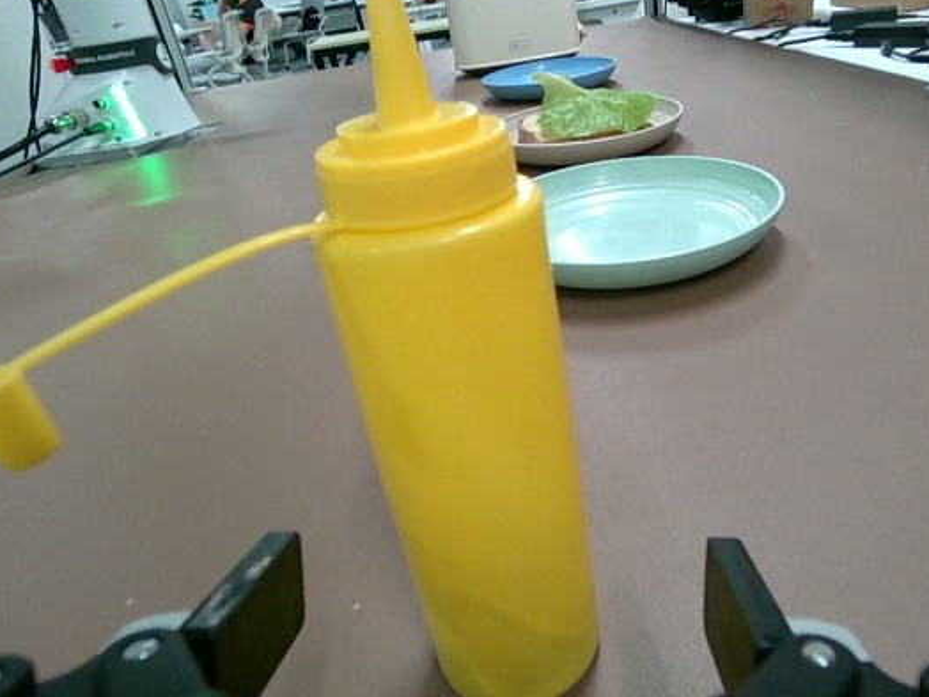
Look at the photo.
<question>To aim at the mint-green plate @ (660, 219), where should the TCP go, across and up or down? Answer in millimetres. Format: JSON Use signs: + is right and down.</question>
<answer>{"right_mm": 84, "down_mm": -81}</answer>
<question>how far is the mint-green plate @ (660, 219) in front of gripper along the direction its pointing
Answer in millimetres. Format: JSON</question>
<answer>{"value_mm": 311}</answer>
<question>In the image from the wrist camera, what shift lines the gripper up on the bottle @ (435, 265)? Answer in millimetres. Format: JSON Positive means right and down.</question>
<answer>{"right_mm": -10, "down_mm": -71}</answer>
